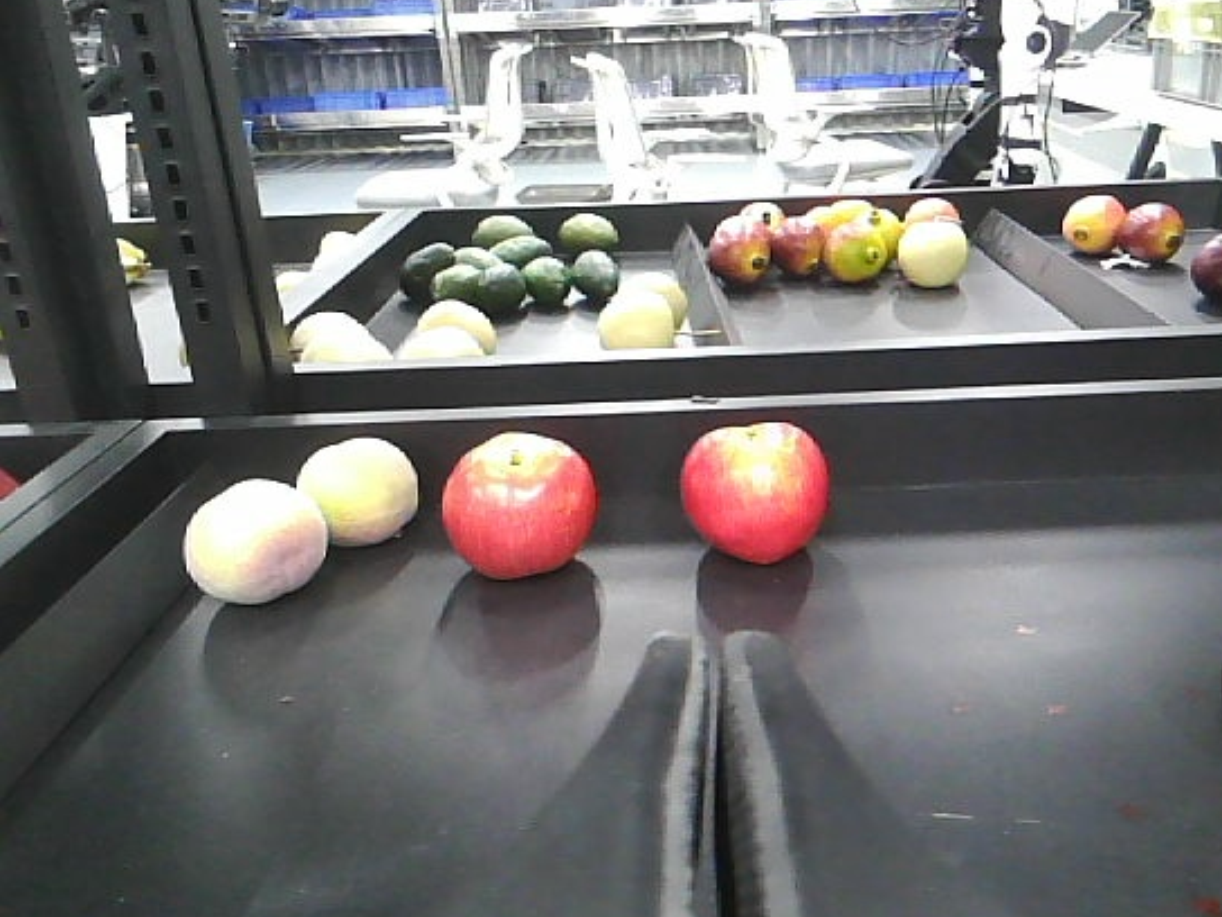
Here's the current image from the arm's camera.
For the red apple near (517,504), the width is 9.5 centimeters.
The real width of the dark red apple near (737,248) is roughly 7.6 centimeters.
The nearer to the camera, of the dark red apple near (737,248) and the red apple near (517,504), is the red apple.
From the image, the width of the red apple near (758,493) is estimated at 9.4 centimeters.
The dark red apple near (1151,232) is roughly 7.3 centimeters across.
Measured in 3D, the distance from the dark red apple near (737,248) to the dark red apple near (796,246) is 8.5 centimeters.
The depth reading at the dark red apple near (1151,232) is 140.3 centimeters.
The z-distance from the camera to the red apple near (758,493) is 70.5 centimeters.
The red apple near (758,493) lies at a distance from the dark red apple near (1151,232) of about 92.3 centimeters.
